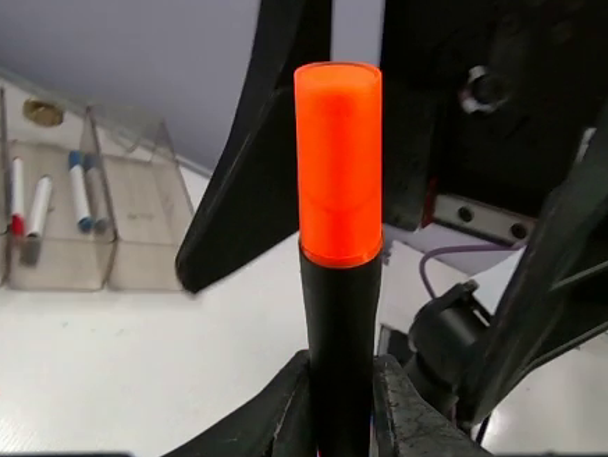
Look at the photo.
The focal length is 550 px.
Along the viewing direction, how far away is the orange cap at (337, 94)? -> 8.8 centimetres from the camera.
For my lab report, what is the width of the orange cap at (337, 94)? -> I'd say 1.5 centimetres.
